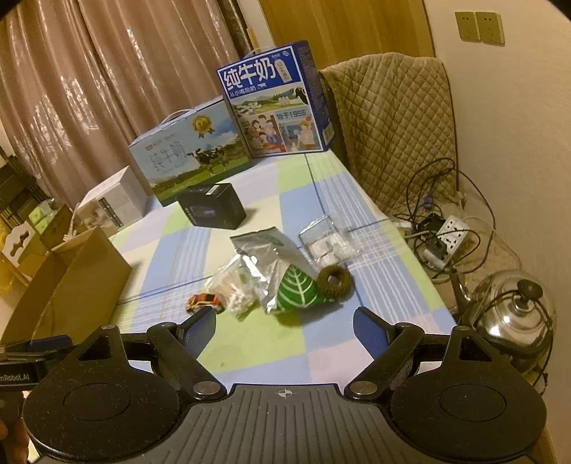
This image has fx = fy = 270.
Need depth of point column 272, row 251 from the camera. Answer in mm. Number only.

349

Given point column 277, row 53 and point column 443, row 122, return the one closer to the camera.

point column 277, row 53

Give me the range from the camera to point column 486, row 261. Answer in mm. Number only.

591

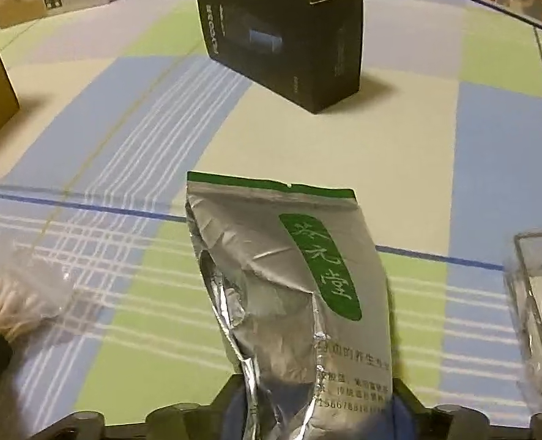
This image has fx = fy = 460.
Need depth of point column 103, row 29 from the camera. Answer in mm. Number only.

434

Given point column 427, row 295 and point column 309, row 398, return the one closer to the camera.

point column 309, row 398

Give me the range from the camera to point column 26, row 186. Answer in mm. Number only.

272

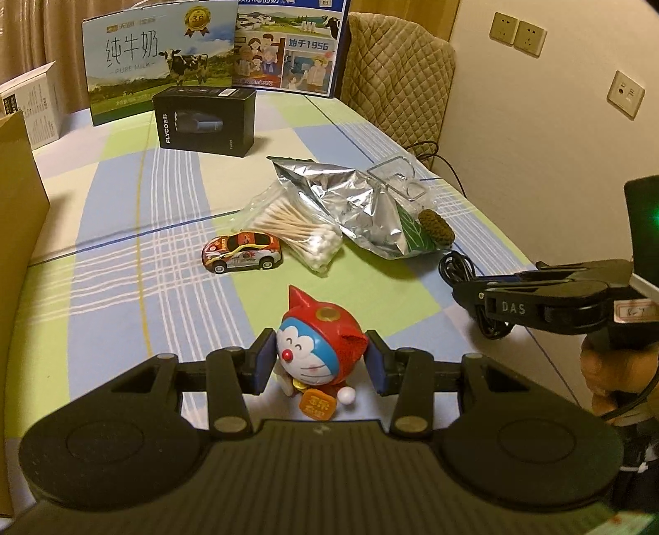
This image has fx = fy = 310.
Need depth of point column 528, row 349 from the camera. Answer in mm. Number only.

227

Given point column 342, row 117 and point column 261, row 168, return the one closer to the camera.

point column 261, row 168

Give me the range from the camera to point column 549, row 239. Answer in mm. Number only.

664

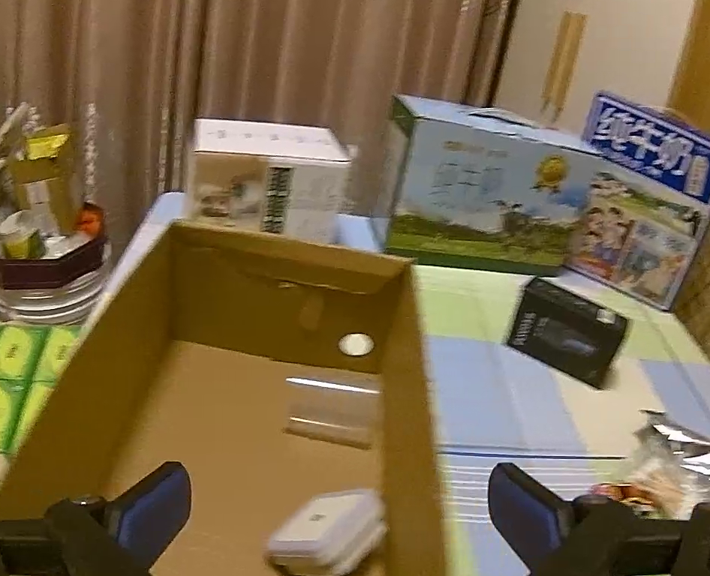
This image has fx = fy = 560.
Need depth of point column 0, row 85 from the camera. Answer in mm. Number only.

1353

Given point column 26, row 63 and point column 248, row 153, return the one closer to the camera.

point column 248, row 153

Give me the range from the camera to point column 488, row 116. Answer in mm. Number only.

712

